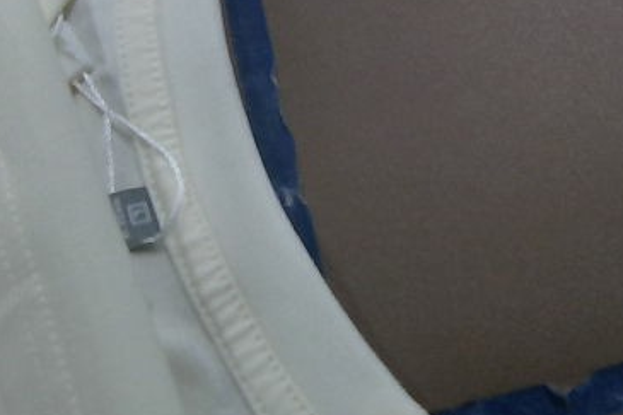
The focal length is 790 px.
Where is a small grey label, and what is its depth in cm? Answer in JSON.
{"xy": [135, 214], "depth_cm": 19.4}
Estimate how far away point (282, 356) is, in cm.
17.8
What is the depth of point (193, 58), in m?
0.21
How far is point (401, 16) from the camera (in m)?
0.21
